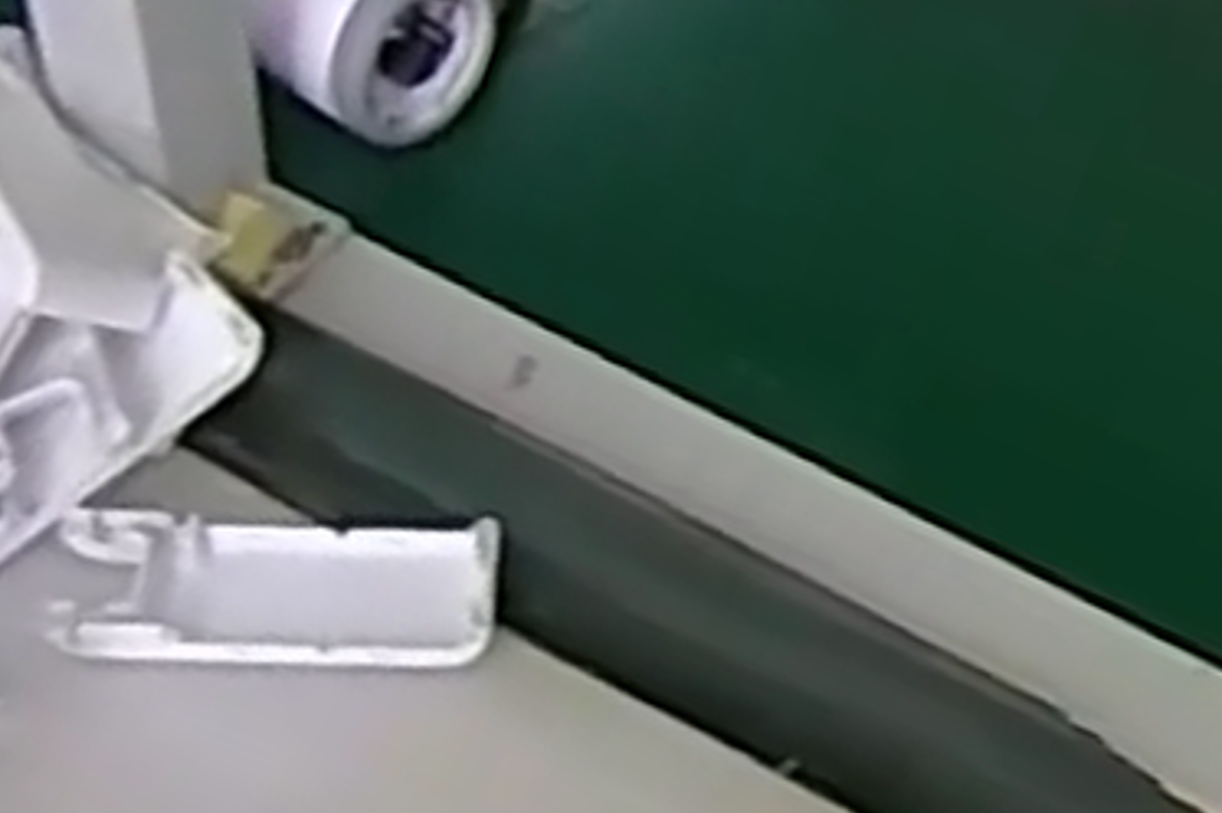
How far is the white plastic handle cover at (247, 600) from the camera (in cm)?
56.8
